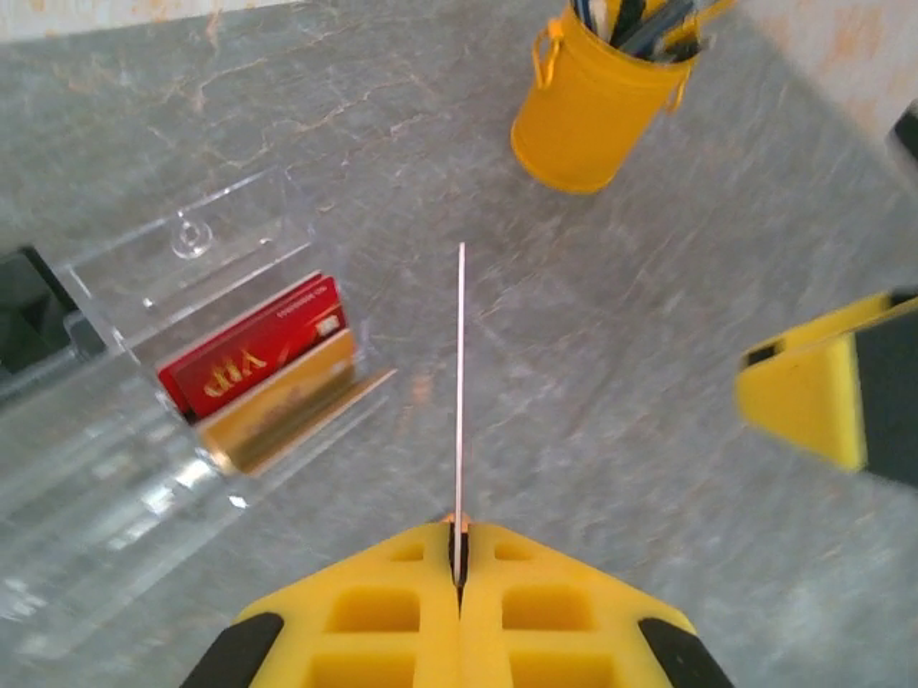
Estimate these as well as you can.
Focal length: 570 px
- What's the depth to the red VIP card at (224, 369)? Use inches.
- 10.0 in
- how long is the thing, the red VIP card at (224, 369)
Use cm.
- 8.5 cm
